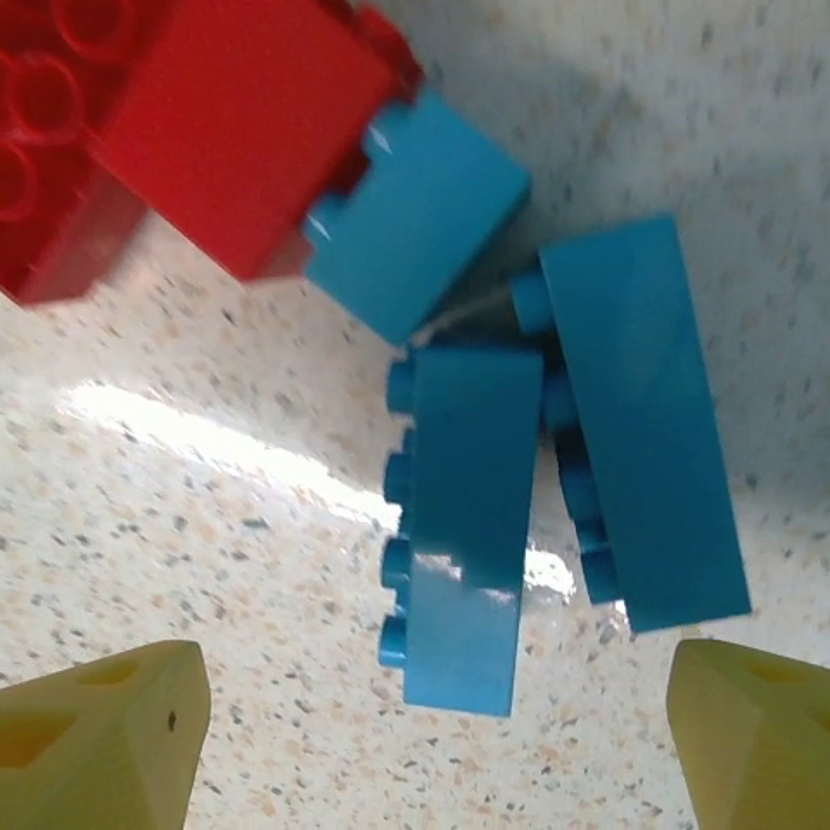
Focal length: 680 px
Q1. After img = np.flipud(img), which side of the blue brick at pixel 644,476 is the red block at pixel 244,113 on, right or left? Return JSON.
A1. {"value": "left"}

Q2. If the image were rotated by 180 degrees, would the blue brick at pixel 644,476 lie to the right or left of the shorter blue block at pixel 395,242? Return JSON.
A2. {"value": "left"}

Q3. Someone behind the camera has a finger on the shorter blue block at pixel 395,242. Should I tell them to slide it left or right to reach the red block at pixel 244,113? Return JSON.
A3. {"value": "left"}

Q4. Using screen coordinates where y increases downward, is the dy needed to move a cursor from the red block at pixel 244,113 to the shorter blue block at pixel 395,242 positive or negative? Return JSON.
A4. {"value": "positive"}

